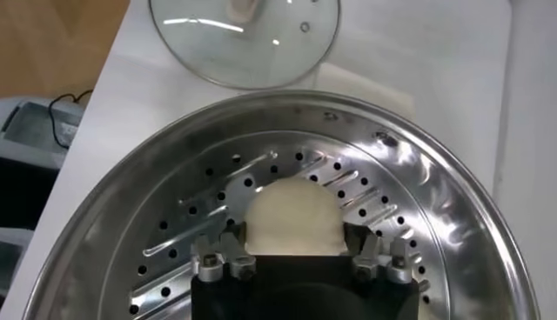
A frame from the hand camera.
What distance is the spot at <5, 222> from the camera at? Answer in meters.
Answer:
Estimated at 0.719 meters.
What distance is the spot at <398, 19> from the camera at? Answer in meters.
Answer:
Estimated at 0.476 meters.
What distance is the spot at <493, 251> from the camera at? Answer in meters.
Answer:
Estimated at 0.195 meters.
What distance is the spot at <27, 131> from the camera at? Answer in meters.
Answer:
Estimated at 0.870 meters.
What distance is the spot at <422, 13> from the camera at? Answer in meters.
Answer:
Estimated at 0.486 meters.
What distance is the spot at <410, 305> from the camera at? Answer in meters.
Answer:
Estimated at 0.137 meters.
